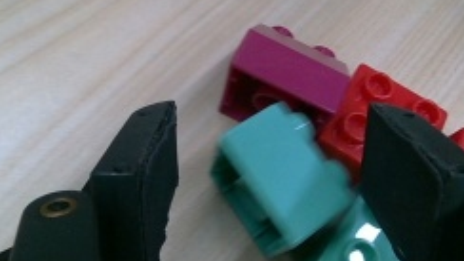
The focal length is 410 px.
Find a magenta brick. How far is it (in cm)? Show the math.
Location: (290, 71)
Edges: (233, 61), (336, 110)
Span in the image = √((336 - 233)² + (110 - 61)²) = 114 px
True span ≈ 3.1 cm
Distance from the camera = focal length · true span / span in the image = 410 · 3.1 / 114 = 11.1 cm
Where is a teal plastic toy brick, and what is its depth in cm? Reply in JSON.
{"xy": [282, 185], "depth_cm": 9.4}
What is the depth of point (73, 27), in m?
0.15
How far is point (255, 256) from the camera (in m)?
0.12
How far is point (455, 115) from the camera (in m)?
0.15
